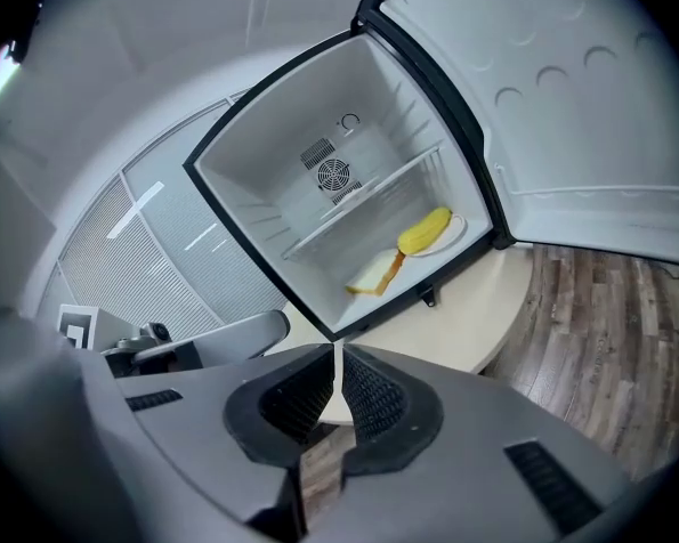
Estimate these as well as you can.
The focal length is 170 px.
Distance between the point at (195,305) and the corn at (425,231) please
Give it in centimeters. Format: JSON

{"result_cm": 142.1}

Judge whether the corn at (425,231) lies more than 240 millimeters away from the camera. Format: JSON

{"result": true}

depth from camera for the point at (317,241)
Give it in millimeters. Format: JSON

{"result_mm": 477}

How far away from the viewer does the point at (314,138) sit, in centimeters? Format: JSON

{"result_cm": 37.0}

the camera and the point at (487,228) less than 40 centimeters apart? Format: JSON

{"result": true}

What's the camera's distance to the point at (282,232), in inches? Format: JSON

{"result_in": 15.0}

